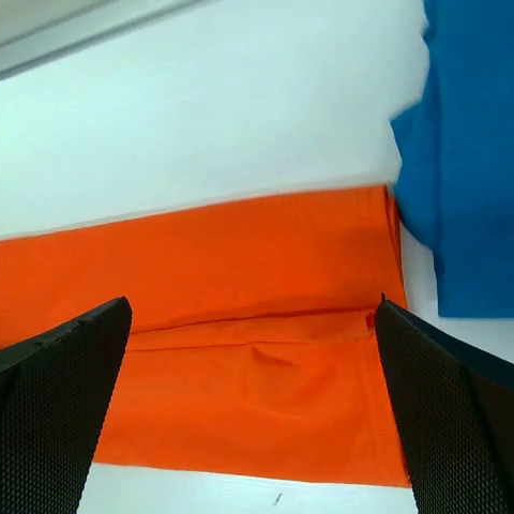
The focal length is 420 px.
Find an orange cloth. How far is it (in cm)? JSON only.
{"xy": [252, 372], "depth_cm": 29.8}
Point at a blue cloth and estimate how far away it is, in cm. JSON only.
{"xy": [499, 141], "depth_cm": 21.6}
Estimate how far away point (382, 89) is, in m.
0.266
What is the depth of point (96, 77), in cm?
34.1
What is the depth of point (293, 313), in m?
0.288
